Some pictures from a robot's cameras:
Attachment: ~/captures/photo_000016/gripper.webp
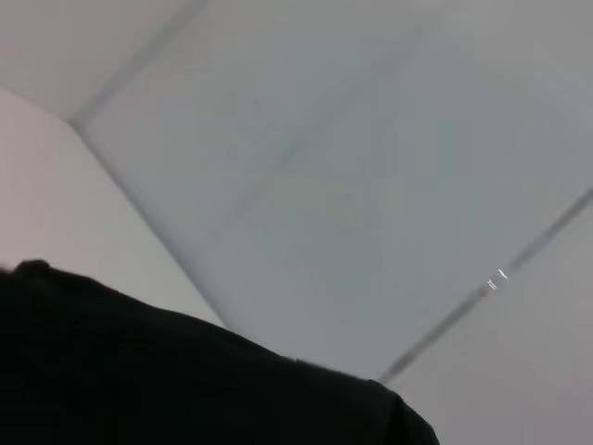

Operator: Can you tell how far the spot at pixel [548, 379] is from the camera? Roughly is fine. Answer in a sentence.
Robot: It's 29 inches away.
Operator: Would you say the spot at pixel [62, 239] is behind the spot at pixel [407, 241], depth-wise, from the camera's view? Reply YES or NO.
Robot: NO
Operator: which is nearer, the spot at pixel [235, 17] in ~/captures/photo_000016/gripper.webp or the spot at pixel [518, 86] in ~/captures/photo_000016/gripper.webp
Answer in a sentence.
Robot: The nearer one is the spot at pixel [518, 86] in ~/captures/photo_000016/gripper.webp.
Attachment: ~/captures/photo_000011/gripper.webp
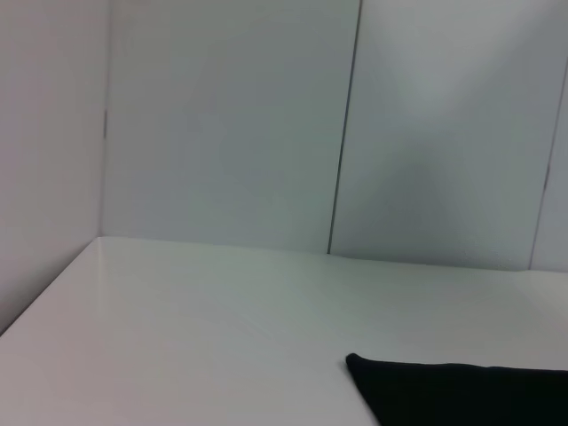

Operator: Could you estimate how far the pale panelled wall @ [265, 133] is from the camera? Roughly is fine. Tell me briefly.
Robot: Depth: 36 inches.
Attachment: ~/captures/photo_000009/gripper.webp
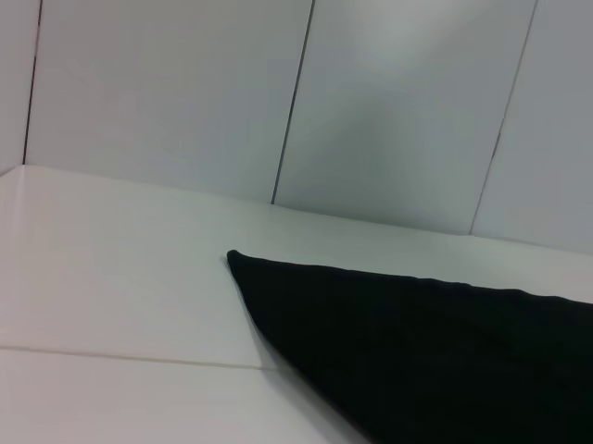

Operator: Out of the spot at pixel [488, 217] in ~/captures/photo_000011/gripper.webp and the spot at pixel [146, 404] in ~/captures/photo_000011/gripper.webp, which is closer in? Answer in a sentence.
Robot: The spot at pixel [146, 404] in ~/captures/photo_000011/gripper.webp is nearer.
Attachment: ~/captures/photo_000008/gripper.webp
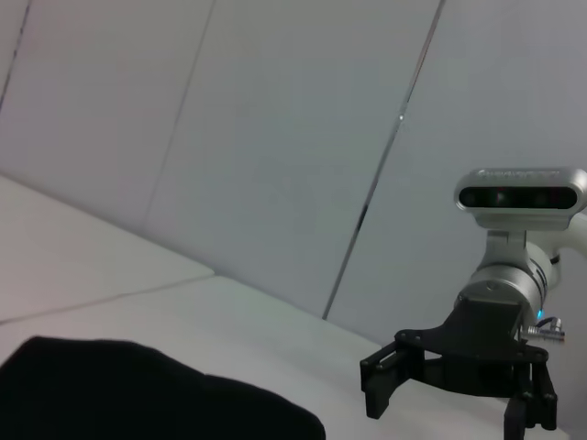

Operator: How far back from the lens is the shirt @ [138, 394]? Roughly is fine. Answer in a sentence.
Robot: Its depth is about 19 inches.
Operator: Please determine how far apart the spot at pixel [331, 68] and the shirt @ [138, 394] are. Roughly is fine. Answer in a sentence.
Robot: My estimate is 23 inches.
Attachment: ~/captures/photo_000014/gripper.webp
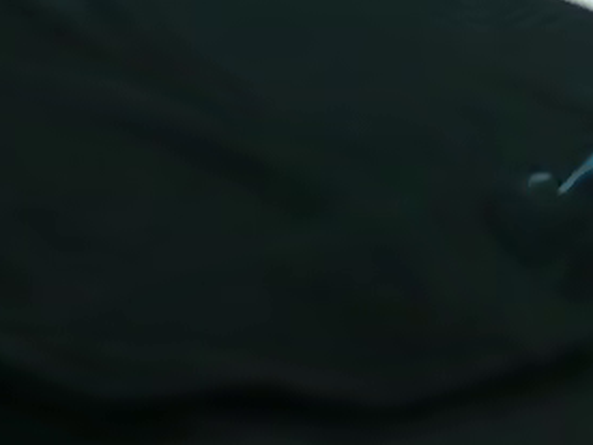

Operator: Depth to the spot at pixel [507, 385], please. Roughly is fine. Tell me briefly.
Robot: About 13 inches.
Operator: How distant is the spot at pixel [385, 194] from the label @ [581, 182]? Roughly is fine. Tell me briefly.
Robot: About 3 inches.
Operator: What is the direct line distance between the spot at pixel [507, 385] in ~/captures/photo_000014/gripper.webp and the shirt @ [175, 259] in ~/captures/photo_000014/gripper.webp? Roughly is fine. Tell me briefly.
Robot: Roughly 4 inches.
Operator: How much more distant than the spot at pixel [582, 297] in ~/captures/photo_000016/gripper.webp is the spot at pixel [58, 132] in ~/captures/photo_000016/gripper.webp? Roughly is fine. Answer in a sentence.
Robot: It's 12 inches farther away.
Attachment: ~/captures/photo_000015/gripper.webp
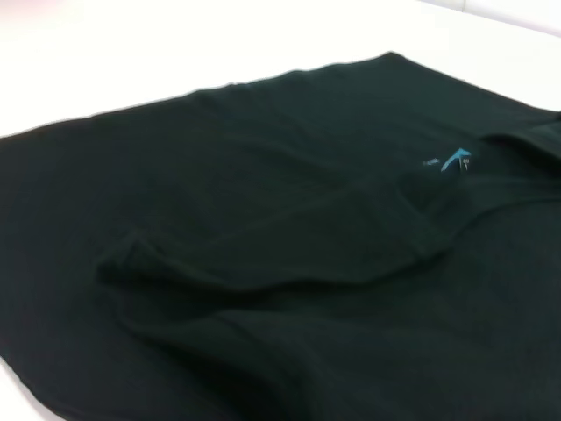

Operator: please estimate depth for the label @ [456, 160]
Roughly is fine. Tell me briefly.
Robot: Close to 17 inches.
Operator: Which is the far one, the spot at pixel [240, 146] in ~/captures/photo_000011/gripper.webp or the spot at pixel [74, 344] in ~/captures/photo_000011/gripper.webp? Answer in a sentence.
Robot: The spot at pixel [240, 146] in ~/captures/photo_000011/gripper.webp is further away.
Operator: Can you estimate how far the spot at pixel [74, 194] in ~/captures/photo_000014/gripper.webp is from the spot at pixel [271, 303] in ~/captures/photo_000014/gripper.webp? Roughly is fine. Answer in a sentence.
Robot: My estimate is 3 inches.
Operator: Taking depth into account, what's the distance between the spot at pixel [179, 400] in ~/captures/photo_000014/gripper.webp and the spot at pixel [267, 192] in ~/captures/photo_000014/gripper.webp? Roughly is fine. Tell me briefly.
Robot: 4 inches
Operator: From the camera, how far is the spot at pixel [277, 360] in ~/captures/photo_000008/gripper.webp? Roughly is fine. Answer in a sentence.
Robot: It's roughly 26 inches from the lens.
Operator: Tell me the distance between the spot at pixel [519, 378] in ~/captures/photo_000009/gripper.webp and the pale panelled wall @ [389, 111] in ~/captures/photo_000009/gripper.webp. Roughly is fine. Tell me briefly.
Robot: roughly 23 inches
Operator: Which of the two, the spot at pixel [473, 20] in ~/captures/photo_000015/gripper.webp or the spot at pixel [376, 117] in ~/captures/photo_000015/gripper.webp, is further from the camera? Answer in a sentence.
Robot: The spot at pixel [473, 20] in ~/captures/photo_000015/gripper.webp is more distant.
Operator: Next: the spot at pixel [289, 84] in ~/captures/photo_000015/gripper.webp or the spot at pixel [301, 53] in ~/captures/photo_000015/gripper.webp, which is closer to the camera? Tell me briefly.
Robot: Looks like the spot at pixel [289, 84] in ~/captures/photo_000015/gripper.webp.
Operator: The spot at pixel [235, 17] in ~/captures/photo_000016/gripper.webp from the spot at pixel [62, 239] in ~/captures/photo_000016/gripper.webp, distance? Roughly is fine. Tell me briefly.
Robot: Just about 22 inches.
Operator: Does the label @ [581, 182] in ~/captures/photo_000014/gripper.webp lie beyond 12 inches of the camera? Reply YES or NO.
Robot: YES
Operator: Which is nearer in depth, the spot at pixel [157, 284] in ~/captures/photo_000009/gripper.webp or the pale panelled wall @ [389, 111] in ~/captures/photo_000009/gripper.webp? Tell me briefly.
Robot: The spot at pixel [157, 284] in ~/captures/photo_000009/gripper.webp.
